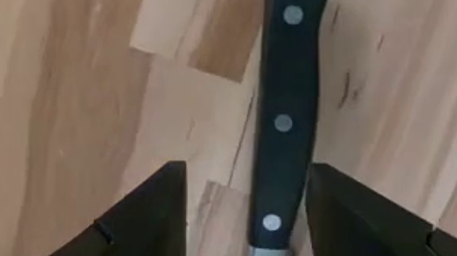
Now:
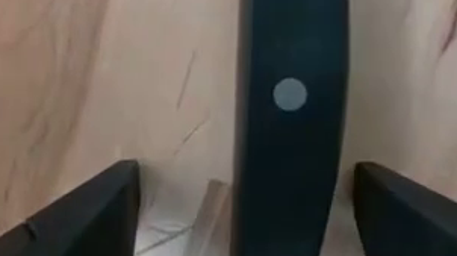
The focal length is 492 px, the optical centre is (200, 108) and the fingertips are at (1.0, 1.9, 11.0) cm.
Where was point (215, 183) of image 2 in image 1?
[210, 183]
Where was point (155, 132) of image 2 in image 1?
[174, 155]
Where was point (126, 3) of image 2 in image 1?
[156, 84]
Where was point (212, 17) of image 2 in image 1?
[206, 91]
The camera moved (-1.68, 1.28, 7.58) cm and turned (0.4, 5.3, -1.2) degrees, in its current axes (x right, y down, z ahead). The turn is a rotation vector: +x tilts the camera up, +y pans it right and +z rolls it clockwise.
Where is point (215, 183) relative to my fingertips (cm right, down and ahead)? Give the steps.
Match in image 1: (210, 183)
Lens distortion: small
Corrected for the turn = (210, 183) rotated by (-0.4, -5.3, 1.2) degrees = (163, 186)
Disparity in x = 163 − 215 = -52 px
Pixels from centre = 163 − 200 = -37 px
Depth = (focal length × move right − pixels from centre × move ahead) ÷ disparity = (492 × (-1.68) − (-37) × 7.58) ÷ (-52) = (-826.56 − (-280.46)) ÷ (-52) = -546.1 ÷ (-52) = 10.5 cm
Right of the camera = (x − centre x) × depth ÷ focal length = (215 − 200) × 10.5 ÷ 492 = 0.3 cm
Down from the camera = (y − centre y) × depth ÷ focal length = (183 − 108) × 10.5 ÷ 492 = 1.6 cm
Offset = (right, down, depth) − fingertips = (0.3, 1.6, 10.5) − (1.0, 1.9, 11.0) = (-0.7, -0.3, -0.5) cm
Would the fingertips close on that exact spot? yes
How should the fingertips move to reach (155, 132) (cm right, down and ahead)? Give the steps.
Match in image 1: (174, 155)
Lens distortion: small
Corrected for the turn = (174, 155) rotated by (-0.4, -5.3, 1.2) degrees = (127, 158)
Disparity in x = 127 − 155 = -28 px
Pixels from centre = 127 − 200 = -73 px
Depth = (focal length × move right − pixels from centre × move ahead) ÷ disparity = (492 × (-1.68) − (-73) × 7.58) ÷ (-28) = (-826.56 − (-553.34)) ÷ (-28) = -273.22 ÷ (-28) = 9.8 cm
Right of the camera = (x − centre x) × depth ÷ focal length = (155 − 200) × 9.8 ÷ 492 = -0.9 cm
Down from the camera = (y − centre y) × depth ÷ focal length = (132 − 108) × 9.8 ÷ 492 = 0.5 cm
Offset = (right, down, depth) − fingertips = (-0.9, 0.5, 9.8) − (1.0, 1.9, 11.0) = (-1.9, -1.4, -1.2) cm
Would the fingertips close on that exact spot? maybe
